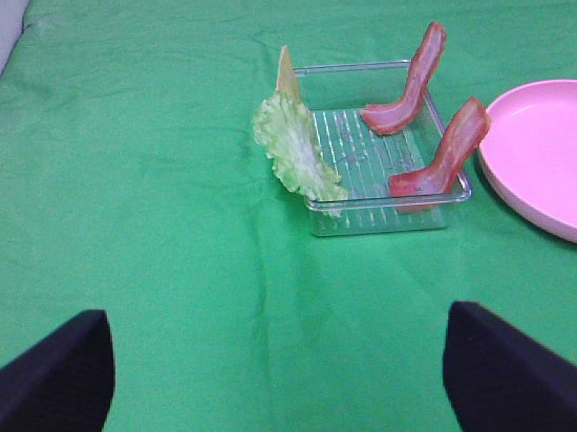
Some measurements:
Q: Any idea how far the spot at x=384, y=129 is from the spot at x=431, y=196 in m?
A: 0.139 m
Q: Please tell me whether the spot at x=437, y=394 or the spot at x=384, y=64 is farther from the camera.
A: the spot at x=384, y=64
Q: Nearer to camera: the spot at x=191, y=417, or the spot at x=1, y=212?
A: the spot at x=191, y=417
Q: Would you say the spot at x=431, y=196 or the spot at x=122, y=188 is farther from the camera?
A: the spot at x=122, y=188
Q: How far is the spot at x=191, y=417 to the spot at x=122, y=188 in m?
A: 0.231 m
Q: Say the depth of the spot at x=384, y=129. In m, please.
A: 0.535 m
